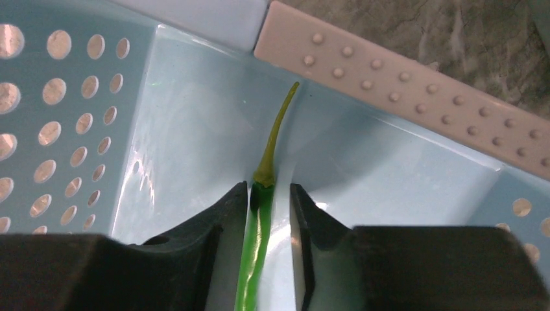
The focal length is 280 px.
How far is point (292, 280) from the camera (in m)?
0.176
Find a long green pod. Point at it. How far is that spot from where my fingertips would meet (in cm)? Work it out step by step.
Where the fingertips would meet: at (269, 189), depth ≈ 14.9 cm
Long green pod: at (257, 259), depth ≈ 16.5 cm
Ahead = object depth - fingertip depth = 16.5 - 14.9 = 1.6 cm
Right of the fingertips ≈ -0.8 cm
Down from the fingertips ≈ 4.3 cm
Distance = sqrt(ahead^2 + right^2 + down^2) = sqrt(1.6^2 + (-0.8)^2 + 4.3^2) = 4.7 cm
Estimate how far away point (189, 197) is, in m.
0.158
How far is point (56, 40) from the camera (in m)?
0.080
